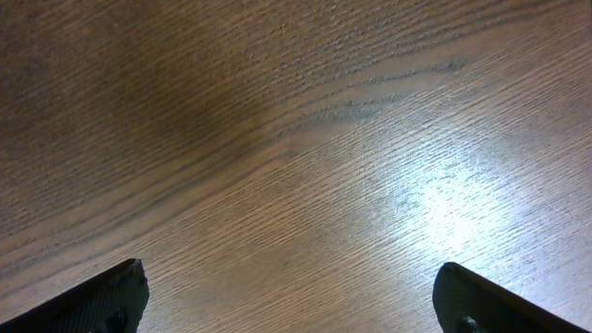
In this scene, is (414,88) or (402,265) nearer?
(414,88)

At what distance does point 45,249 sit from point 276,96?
14.5 centimetres

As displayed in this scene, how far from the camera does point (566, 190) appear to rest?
18.4 cm

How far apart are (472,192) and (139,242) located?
0.186 metres

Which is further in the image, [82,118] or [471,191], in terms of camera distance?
[471,191]

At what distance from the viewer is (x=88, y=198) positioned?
15.4cm

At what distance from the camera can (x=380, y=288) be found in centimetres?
18.7

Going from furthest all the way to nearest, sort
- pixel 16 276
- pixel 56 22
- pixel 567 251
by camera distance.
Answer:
pixel 567 251 > pixel 16 276 > pixel 56 22

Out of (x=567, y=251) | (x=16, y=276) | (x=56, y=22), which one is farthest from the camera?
(x=567, y=251)

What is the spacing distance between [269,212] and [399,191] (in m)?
0.072

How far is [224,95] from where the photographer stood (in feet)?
0.485

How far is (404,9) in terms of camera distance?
0.147 m

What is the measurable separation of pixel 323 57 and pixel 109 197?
5.03 inches

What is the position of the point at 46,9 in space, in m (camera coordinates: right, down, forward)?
(-0.109, -0.069, 0.130)

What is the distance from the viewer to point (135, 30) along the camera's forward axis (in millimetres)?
136

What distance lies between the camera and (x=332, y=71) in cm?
15.1

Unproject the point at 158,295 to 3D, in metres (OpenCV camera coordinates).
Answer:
(-0.077, 0.072, 0.172)

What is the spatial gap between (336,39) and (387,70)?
30 mm

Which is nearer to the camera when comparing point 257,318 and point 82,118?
point 82,118

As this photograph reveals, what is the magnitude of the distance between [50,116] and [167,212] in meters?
0.070

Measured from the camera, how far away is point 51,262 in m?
0.160

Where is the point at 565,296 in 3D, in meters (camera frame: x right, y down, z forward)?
(0.177, 0.085, 0.206)

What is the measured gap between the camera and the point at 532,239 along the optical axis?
0.190m
